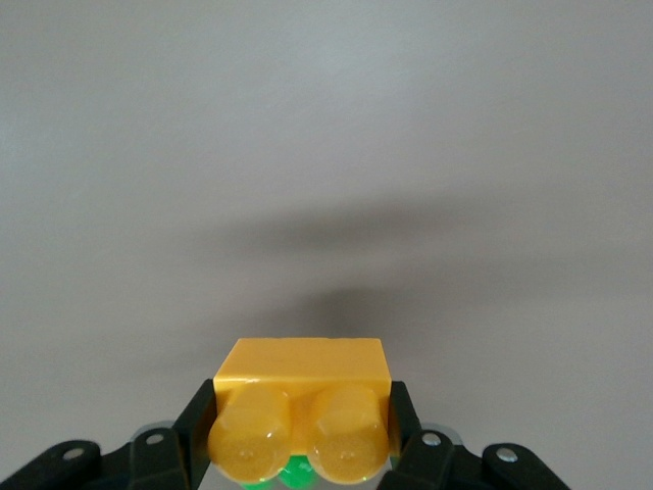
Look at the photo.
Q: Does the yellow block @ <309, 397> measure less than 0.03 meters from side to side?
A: no
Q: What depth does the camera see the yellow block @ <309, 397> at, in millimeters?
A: 132 millimeters from the camera.
